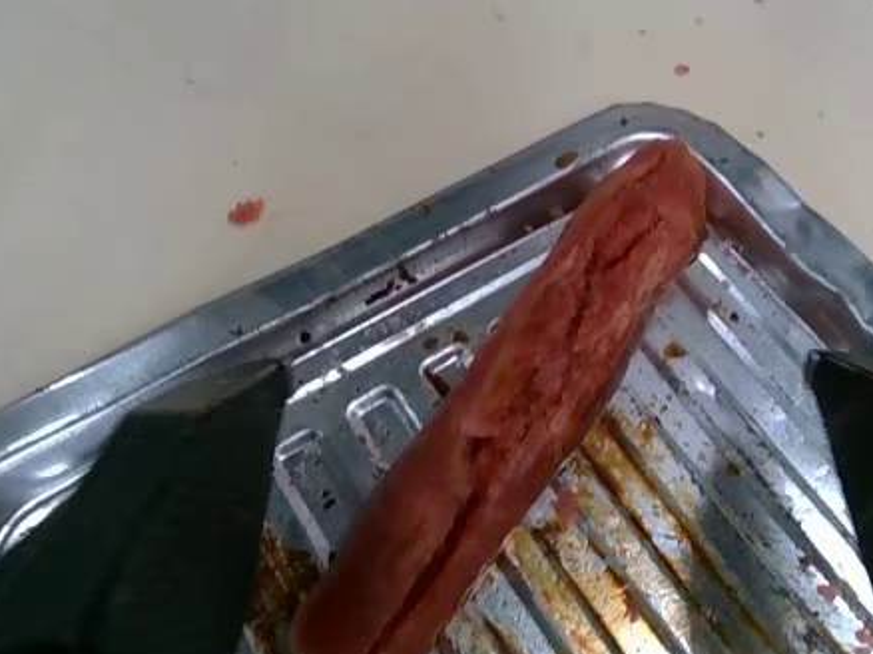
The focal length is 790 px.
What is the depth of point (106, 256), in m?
0.133
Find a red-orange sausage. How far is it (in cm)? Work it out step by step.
Location: (465, 481)
Endpoints: (459, 385), (563, 459)
Apparent size = √((563 - 459)² + (459 - 385)²) = 128 px
Actual size ≈ 1.7 cm
Distance from the camera = focal length × actual size / apparent size = 790 × 1.7 / 128 = 10.5 cm
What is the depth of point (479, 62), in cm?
15.4
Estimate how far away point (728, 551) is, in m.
0.108
